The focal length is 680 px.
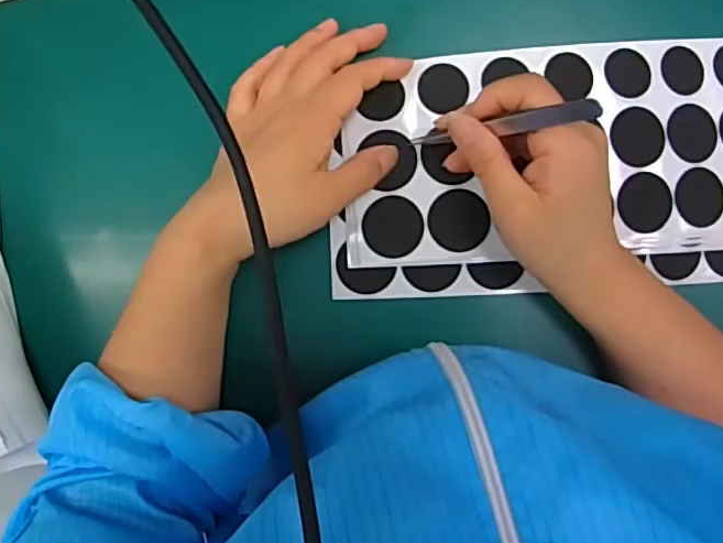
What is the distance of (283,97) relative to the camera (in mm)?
363

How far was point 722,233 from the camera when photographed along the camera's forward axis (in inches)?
14.64

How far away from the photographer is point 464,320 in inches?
15.43

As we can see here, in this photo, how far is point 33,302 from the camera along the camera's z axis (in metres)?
0.416

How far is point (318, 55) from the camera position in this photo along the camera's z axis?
0.369 meters

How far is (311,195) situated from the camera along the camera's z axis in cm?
34.7

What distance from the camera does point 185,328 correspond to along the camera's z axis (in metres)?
0.326

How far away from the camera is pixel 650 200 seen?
37.2cm

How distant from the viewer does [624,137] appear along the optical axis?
37.1 centimetres

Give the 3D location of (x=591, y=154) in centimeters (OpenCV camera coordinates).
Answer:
(10.9, -5.3, 30.2)
